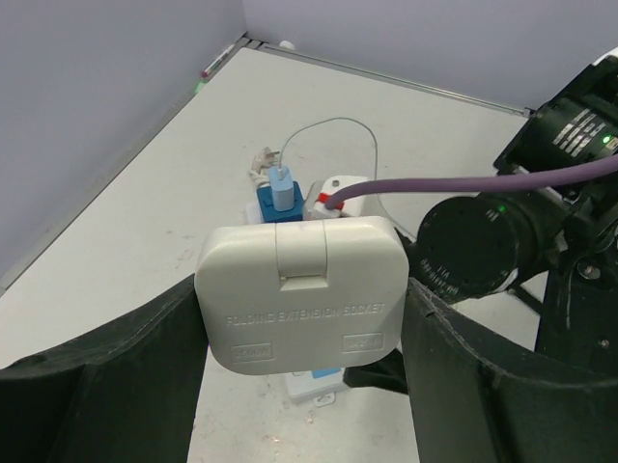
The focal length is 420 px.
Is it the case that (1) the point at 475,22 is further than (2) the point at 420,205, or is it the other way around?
(1) the point at 475,22

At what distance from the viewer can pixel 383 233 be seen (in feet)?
0.396

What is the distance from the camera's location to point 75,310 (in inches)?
23.30

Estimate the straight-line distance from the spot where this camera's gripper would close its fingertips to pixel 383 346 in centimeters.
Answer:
3.4

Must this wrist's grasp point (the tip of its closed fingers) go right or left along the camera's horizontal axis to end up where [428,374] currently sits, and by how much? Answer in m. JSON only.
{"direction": "right", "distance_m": 0.030}

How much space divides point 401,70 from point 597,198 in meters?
0.730

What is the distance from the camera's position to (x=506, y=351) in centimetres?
8.0

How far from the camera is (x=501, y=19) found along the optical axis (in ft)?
2.393

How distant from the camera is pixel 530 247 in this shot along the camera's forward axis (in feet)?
0.756

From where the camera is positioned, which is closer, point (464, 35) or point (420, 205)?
point (420, 205)

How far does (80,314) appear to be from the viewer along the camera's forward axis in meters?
0.586

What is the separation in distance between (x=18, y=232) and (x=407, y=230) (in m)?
0.594

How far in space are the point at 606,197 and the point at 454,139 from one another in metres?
0.537

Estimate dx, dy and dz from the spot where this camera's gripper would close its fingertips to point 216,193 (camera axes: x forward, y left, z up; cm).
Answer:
(55.2, 15.2, 8.2)

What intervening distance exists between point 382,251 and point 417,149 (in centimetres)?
65.5

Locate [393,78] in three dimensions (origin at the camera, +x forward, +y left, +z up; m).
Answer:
(0.874, -0.178, 0.321)

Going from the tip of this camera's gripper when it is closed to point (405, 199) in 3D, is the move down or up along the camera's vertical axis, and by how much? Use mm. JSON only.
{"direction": "up", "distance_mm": 71}

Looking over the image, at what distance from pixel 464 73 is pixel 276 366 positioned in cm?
84.5

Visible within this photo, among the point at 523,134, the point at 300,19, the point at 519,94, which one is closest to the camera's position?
the point at 523,134

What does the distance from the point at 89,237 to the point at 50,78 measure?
0.237 meters

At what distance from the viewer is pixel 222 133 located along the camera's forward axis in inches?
30.90

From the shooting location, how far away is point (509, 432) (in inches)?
2.30

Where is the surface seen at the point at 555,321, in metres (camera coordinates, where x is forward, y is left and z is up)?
(0.537, -0.327, -0.119)

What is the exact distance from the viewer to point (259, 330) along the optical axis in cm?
13.3

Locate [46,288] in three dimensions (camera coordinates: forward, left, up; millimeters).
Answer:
(614, 381, -84)

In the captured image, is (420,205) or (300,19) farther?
(300,19)

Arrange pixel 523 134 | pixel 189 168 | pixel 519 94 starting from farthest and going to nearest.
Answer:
pixel 519 94
pixel 189 168
pixel 523 134
